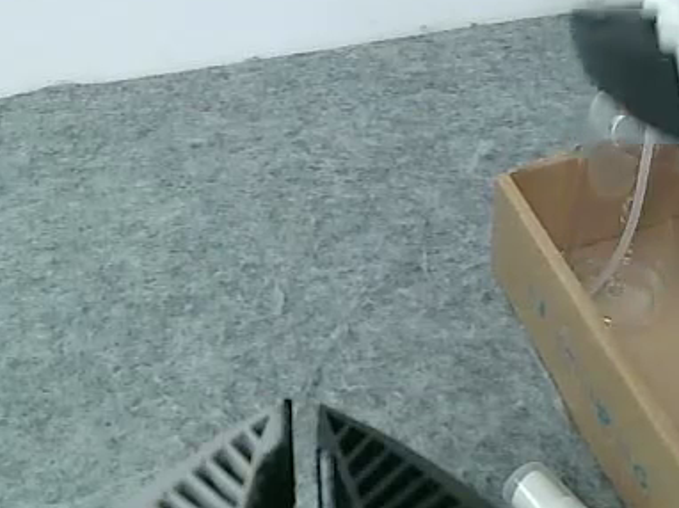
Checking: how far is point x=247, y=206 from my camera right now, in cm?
That's 42.8 cm.
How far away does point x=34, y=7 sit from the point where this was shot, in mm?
Maybe 512 mm.
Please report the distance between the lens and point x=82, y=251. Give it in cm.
About 42.2 cm from the camera.
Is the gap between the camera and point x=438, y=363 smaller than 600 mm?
yes
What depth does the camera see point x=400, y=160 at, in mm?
Depth: 438 mm.
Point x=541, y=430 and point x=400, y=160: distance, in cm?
I'd say 17.7 cm.
